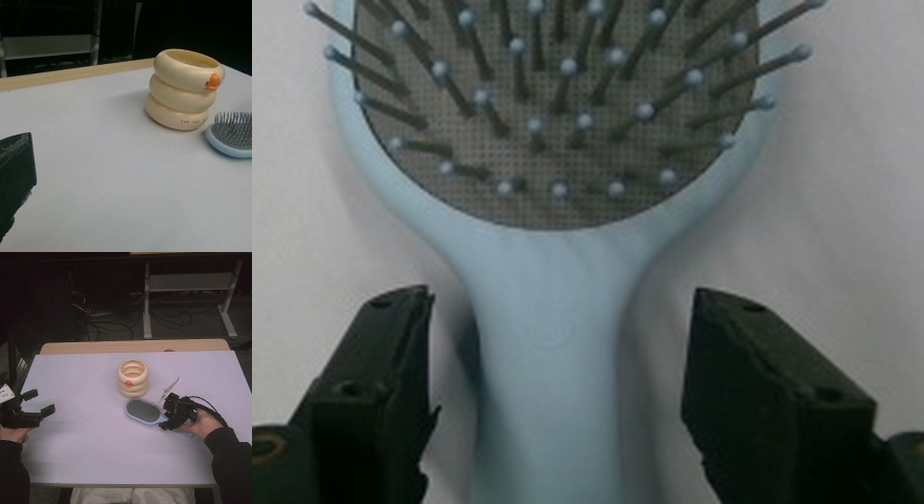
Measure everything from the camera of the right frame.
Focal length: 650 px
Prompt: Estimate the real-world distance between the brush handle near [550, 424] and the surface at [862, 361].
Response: 6.1 cm

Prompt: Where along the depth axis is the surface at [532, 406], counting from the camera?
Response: 8.3 cm

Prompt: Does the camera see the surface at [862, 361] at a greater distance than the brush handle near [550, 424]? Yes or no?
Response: yes

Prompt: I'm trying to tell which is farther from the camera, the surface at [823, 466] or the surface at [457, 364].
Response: the surface at [457, 364]

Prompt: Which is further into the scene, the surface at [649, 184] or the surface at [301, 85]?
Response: the surface at [301, 85]

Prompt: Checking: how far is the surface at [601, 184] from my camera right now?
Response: 8.7 cm

